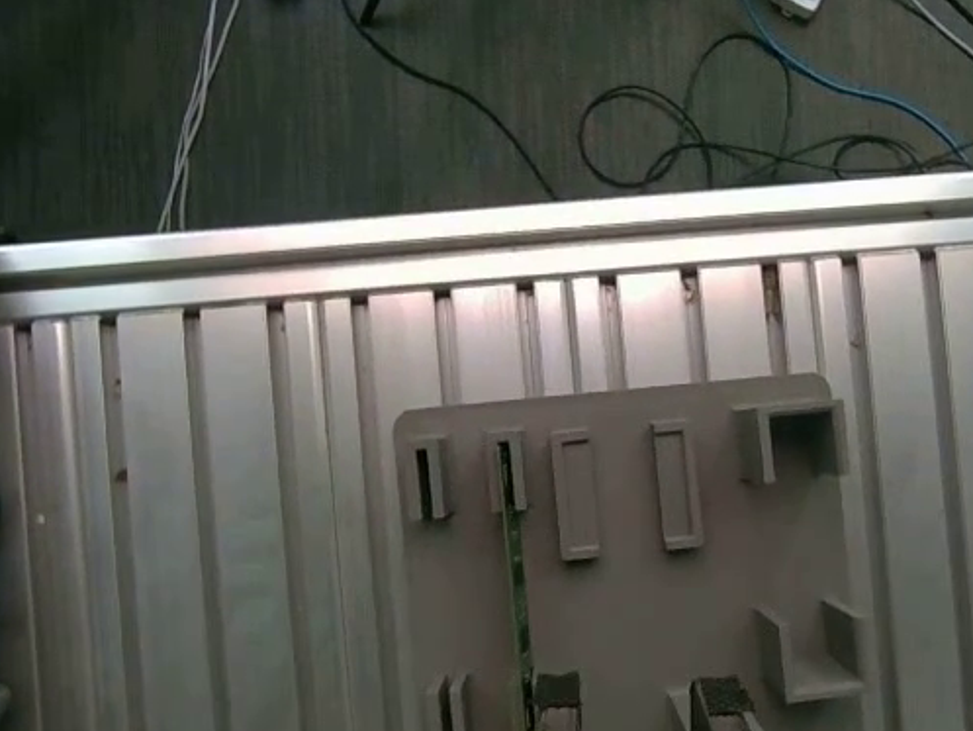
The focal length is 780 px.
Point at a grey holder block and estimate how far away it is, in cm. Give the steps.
Pixel: (823, 673)
Opposite edges: (760, 658), (857, 646)
Apparent span = √((857 − 760)² + (658 − 646)²) = 98 px
True span ≈ 4.2 cm
Depth = focal length × true span ÷ apparent span = 780 × 4.2 ÷ 98 = 33.4 cm
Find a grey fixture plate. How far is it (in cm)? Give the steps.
Pixel: (684, 516)
Opposite edges: (414, 643), (845, 603)
Apparent span = √((845 − 414)² + (643 − 603)²) = 433 px
True span ≈ 20.0 cm
Depth = focal length × true span ÷ apparent span = 780 × 20.0 ÷ 433 = 36.0 cm
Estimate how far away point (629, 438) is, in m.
0.365
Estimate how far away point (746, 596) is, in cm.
36.5
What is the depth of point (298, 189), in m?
1.212
